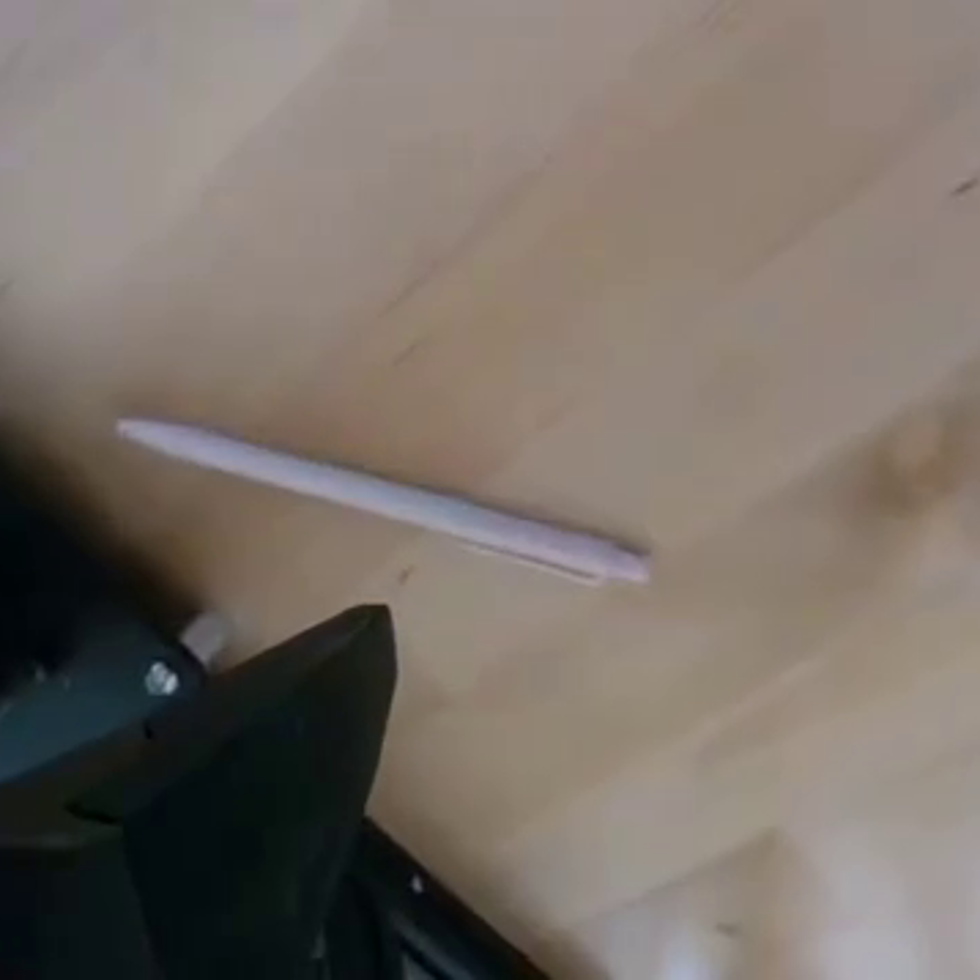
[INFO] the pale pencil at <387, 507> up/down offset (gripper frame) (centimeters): down 2.8
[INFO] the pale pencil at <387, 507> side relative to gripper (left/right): left
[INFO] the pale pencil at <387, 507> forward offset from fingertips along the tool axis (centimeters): 12.5
